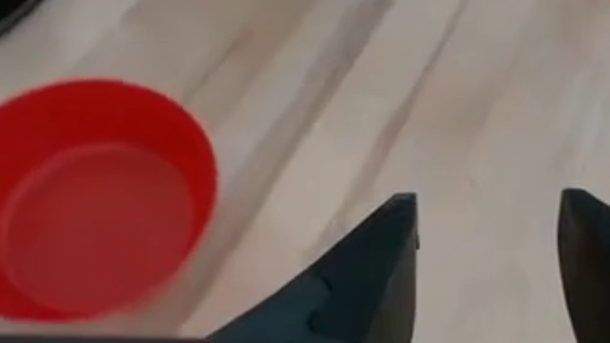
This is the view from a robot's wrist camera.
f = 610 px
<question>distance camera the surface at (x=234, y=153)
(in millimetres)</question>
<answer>359 millimetres</answer>
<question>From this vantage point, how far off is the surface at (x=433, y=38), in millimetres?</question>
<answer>411 millimetres</answer>
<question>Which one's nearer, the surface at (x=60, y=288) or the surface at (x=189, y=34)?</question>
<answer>the surface at (x=60, y=288)</answer>
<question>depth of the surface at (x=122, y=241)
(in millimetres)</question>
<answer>331 millimetres</answer>
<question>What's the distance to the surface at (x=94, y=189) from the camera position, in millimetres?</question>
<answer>343 millimetres</answer>
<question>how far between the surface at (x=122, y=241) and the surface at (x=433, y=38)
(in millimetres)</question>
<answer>233 millimetres</answer>
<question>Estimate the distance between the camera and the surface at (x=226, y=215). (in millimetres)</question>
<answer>343 millimetres</answer>
